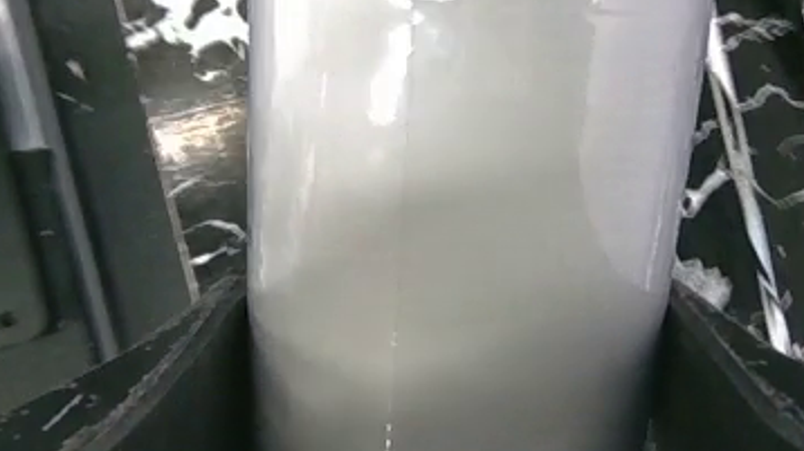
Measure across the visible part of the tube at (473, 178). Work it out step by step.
Real span ~ 5.6 cm
Edges: (251, 176), (684, 181)
Span in the image = sqrt((684 - 251)**2 + (181 - 176)**2) = 433 px
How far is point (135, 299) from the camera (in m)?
0.345
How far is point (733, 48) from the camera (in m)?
0.365
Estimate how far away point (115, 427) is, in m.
0.084
